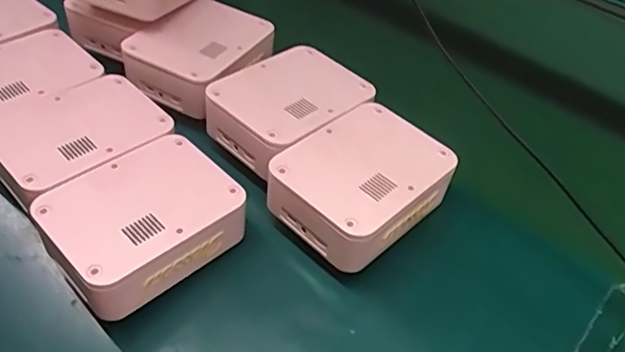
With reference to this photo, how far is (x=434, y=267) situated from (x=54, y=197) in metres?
0.283

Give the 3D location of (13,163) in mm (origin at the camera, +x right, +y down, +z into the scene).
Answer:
(-228, -10, 420)

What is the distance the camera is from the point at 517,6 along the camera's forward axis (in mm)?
747

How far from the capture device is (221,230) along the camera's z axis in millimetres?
398

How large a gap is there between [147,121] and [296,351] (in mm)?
221

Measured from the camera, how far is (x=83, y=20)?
1.782ft

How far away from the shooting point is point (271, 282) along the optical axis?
40.8cm

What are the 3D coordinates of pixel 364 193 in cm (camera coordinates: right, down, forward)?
(3.8, 1.2, 39.5)

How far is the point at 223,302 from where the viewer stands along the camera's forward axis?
1.311 feet

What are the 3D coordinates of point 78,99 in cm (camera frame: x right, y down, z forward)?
(-20.1, -6.6, 47.3)

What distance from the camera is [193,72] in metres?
0.476

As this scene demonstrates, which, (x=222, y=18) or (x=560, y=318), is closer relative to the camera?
(x=560, y=318)

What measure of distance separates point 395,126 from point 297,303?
16.3 cm

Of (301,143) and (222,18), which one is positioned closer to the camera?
(301,143)

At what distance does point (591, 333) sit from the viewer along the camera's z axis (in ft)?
1.270

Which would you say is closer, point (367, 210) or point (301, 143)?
point (367, 210)

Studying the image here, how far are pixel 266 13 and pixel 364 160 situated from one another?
27.10 inches

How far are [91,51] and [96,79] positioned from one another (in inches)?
3.66

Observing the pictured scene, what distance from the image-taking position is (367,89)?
48.4cm

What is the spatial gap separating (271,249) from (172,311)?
8.5cm

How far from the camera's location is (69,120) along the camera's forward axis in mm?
447

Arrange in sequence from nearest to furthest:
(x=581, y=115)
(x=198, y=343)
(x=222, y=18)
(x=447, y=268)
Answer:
(x=198, y=343) < (x=447, y=268) < (x=222, y=18) < (x=581, y=115)

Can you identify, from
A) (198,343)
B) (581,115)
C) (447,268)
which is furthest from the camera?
(581,115)
